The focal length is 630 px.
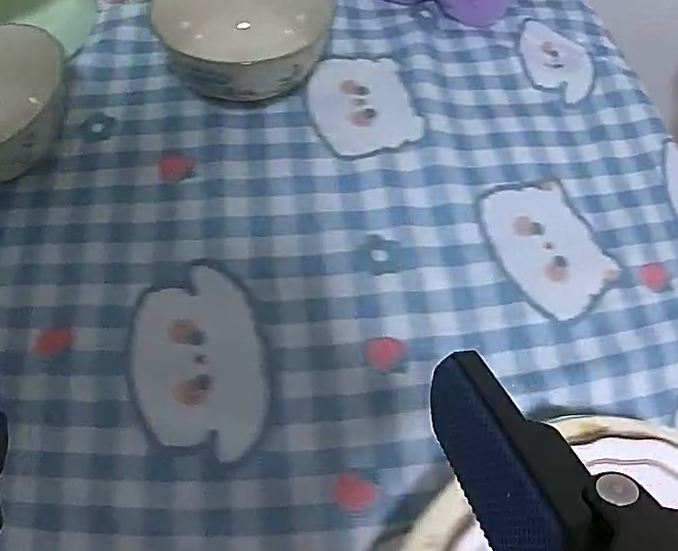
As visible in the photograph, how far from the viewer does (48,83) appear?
36.3 cm

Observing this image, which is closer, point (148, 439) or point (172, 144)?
point (148, 439)

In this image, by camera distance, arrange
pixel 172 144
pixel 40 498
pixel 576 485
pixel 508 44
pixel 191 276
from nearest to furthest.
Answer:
1. pixel 576 485
2. pixel 40 498
3. pixel 191 276
4. pixel 172 144
5. pixel 508 44

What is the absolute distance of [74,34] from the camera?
44.4 cm

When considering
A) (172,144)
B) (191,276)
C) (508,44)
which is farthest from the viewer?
(508,44)

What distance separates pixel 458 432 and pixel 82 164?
0.35 metres

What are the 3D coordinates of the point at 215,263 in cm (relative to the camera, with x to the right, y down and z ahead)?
(-7.2, -0.7, 36.5)

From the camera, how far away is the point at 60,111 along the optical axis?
351 millimetres

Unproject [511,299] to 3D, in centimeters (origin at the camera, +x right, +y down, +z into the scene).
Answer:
(10.4, 1.6, 36.7)

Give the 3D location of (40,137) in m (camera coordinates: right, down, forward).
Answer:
(-0.176, -0.080, 0.336)

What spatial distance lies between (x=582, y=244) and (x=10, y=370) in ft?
1.17

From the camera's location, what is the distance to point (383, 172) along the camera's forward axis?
405 millimetres

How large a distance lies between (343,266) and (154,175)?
13.7cm

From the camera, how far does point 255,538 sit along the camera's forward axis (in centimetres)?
28.9

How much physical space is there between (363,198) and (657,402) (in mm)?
225

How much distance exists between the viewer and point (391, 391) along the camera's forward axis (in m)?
0.33

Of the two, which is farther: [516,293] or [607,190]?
[607,190]

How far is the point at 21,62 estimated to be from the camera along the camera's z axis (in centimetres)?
36.6

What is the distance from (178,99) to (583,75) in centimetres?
31.6

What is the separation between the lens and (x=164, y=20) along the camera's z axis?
38.3 centimetres

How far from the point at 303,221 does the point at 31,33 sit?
0.724 ft

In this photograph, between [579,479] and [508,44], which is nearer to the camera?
[579,479]

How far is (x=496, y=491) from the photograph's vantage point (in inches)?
3.80
